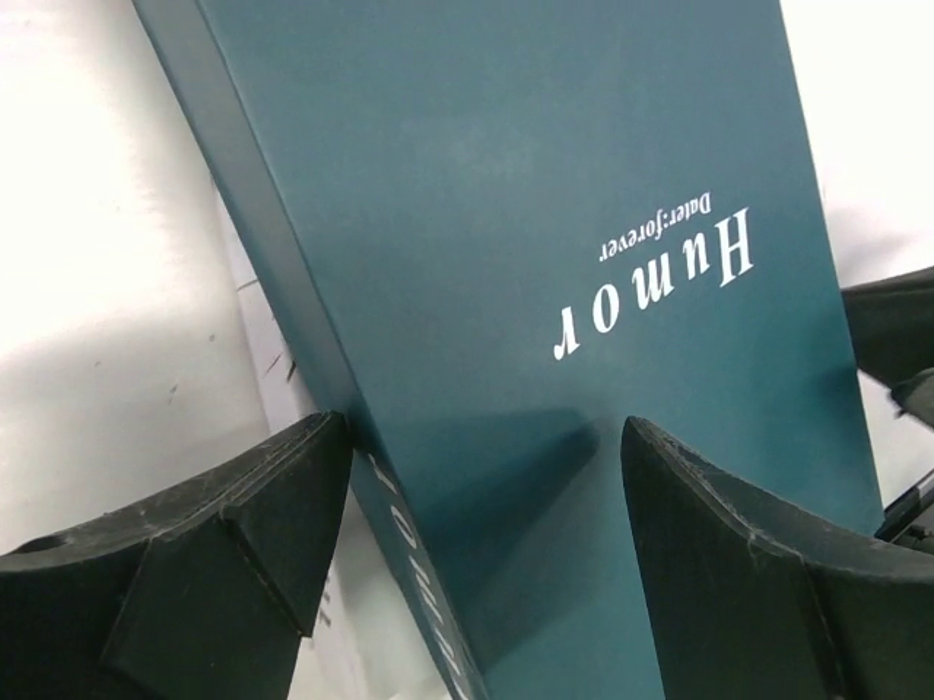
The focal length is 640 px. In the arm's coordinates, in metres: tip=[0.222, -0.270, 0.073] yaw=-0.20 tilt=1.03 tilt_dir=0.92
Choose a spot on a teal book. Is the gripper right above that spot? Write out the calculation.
Teal book: pixel (514, 168)
Spot straight below the gripper: (483, 427)
Offset right in the picture ≈ 0.000 m
Offset up in the picture ≈ 0.058 m
Picture right, in the arm's axes = (cos(yaw), sin(yaw)) = (cos(-0.20), sin(-0.20)) = (0.980, -0.199)
Picture up, in the arm's axes = (-sin(yaw), cos(yaw)) = (0.199, 0.980)
Move = offset right · picture right + offset up · picture up = 0.000 · (0.980, -0.199) + 0.058 · (0.199, 0.980) = (0.012, 0.057) m
New position = tip + move = (0.222, -0.270) + (0.012, 0.057) = (0.234, -0.213) m
Distance to move = √(0.012² + 0.057²) = 0.058 m
Lined up (within 0.02 m)? 0.058 ≥ 0.02, so no
